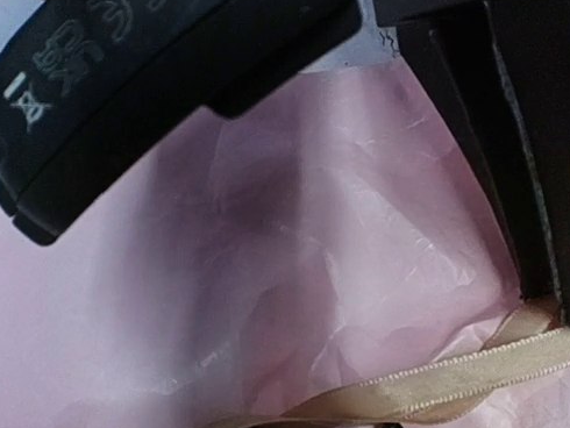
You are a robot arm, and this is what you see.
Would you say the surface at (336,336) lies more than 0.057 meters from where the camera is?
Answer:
Yes.
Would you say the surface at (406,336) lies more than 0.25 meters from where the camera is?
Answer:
No.
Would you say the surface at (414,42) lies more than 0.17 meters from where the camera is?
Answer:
No.
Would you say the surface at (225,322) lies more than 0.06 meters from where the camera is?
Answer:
Yes.
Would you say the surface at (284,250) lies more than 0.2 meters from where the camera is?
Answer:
No.
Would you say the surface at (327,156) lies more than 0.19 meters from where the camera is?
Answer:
No.
